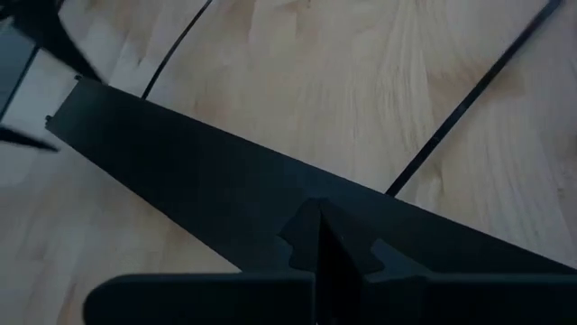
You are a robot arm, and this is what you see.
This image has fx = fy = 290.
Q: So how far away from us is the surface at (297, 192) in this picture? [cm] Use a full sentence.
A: In this image, the depth of the surface at (297, 192) is roughly 12.6 cm.
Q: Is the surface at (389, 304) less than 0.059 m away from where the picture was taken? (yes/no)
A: yes
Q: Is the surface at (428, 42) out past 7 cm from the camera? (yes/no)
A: yes
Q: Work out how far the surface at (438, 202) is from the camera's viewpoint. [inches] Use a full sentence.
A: The z-distance from the camera to the surface at (438, 202) is 5.2 in.
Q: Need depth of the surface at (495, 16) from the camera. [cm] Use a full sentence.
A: The surface at (495, 16) sits 15.0 cm from the camera.
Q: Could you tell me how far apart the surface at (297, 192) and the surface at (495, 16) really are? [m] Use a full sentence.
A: As the crow flies, the surface at (297, 192) to the surface at (495, 16) is 0.139 m.
